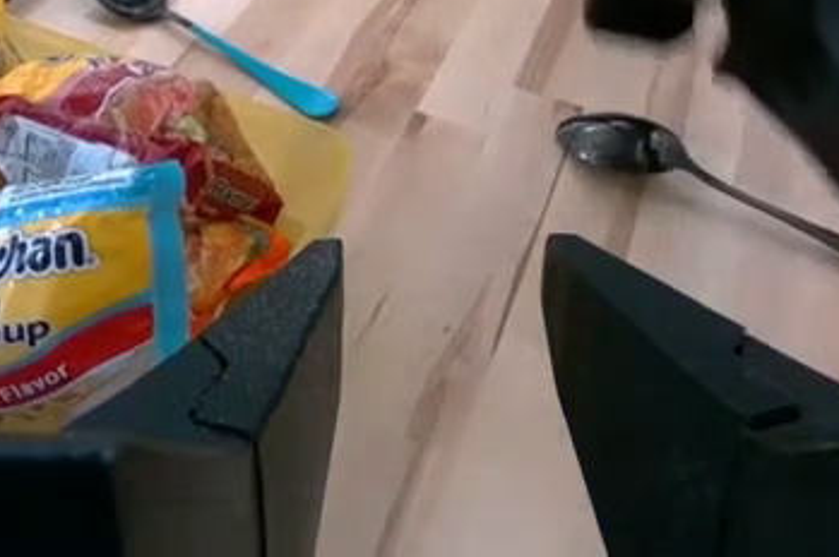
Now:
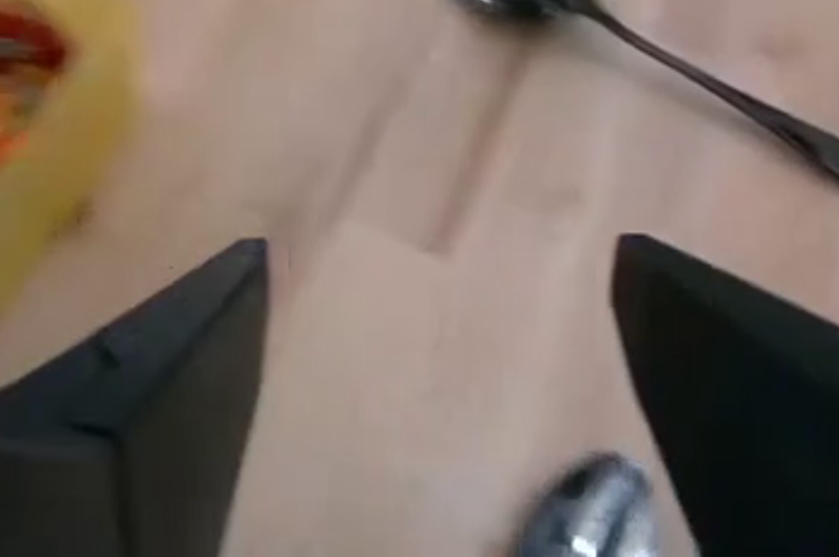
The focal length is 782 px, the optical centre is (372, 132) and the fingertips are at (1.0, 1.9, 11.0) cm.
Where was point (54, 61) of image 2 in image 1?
[272, 211]
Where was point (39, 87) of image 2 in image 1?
[265, 231]
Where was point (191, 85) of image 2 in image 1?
[367, 232]
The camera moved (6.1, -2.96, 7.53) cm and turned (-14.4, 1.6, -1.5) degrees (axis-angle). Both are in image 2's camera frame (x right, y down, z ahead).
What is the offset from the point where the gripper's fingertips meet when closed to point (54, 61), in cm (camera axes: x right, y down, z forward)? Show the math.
Same point in image 1: (272, 211)
Lens distortion: small
Corrected for the turn = (272, 211) rotated by (14.4, -1.6, 1.5) degrees = (249, 10)
Shift in x = 249 - 54 = 195 px
Pixels from centre = 249 - 372 = -123 px
Depth = (focal length * move right - pixels from centre * move ahead) / shift = (782 * 6.1 - (-123) * 7.53) / 195 = (4770.2 - (-926.19)) / 195 = 5696.39 / 195 = 29.2 cm
Right of the camera = (x - centre x) * depth / focal length = (54 - 372) * 29.2 / 782 = -11.9 cm
Down from the camera = (y - centre y) * depth / focal length = (61 - 132) * 29.2 / 782 = -2.7 cm
From the fingertips = (right, down, depth) - fingertips = (-11.9, -2.7, 29.2) - (1.0, 1.9, 11.0) = (-12.9, -4.6, 18.2) cm
If I closed now, would that point be between the fingertips? no
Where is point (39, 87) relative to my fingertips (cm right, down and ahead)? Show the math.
Same point in image 1: (265, 231)
Lens distortion: small
Corrected for the turn = (265, 231) rotated by (14.4, -1.6, 1.5) degrees = (243, 30)
Shift in x = 243 - 39 = 204 px
Pixels from centre = 243 - 372 = -129 px
Depth = (focal length * move right - pixels from centre * move ahead) / shift = (782 * 6.1 - (-129) * 7.53) / 204 = (4770.2 - (-971.37)) / 204 = 5741.57 / 204 = 28.1 cm
Right of the camera = (x - centre x) * depth / focal length = (39 - 372) * 28.1 / 782 = -12.0 cm
Down from the camera = (y - centre y) * depth / focal length = (87 - 132) * 28.1 / 782 = -1.6 cm
From the fingertips = (right, down, depth) - fingertips = (-12.0, -1.6, 28.1) - (1.0, 1.9, 11.0) = (-13.0, -3.5, 17.1) cm
If I closed now, would that point be between the fingertips? no
